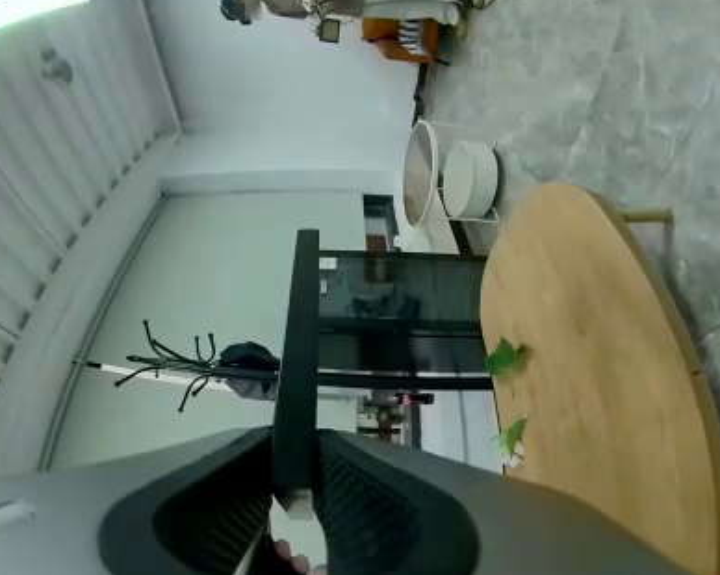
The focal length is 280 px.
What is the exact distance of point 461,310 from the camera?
3.666ft

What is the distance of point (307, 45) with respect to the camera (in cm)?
221.0

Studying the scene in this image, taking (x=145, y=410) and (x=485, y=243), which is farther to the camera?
(x=485, y=243)

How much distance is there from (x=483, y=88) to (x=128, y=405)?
2978mm

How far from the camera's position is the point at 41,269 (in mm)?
1231

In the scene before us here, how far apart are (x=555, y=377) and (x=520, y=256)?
1.025ft

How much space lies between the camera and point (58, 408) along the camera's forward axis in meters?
1.088

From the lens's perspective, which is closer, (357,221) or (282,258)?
(282,258)

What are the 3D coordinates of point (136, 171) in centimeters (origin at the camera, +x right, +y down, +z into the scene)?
(-219.0, -122.8, 214.6)

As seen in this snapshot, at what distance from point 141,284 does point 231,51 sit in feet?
8.104

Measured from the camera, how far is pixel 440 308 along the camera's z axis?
3.664 ft

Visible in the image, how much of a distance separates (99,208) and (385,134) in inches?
113.25

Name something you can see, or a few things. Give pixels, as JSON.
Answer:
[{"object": "table", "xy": [602, 366]}]

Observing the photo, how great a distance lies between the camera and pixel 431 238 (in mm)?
1974

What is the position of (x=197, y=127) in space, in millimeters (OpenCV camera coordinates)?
(-1861, -1987, 2743)

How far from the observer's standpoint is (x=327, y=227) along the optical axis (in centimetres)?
223.8

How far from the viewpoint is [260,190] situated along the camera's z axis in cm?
245.5

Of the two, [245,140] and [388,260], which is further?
[245,140]
